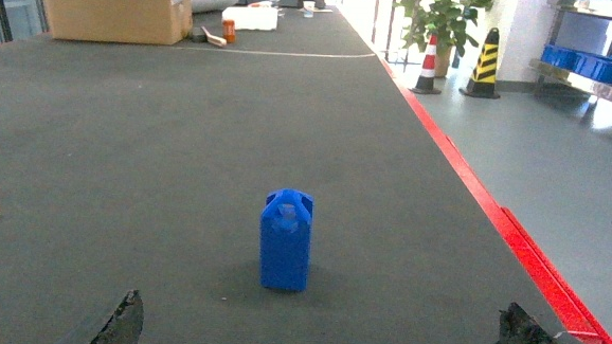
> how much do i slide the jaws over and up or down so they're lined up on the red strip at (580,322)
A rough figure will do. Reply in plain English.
Lining up the fingers on the red strip at (580,322) means moving them 216 millimetres right and 187 millimetres down.
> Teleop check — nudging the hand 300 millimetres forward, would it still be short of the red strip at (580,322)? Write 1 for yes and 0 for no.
0
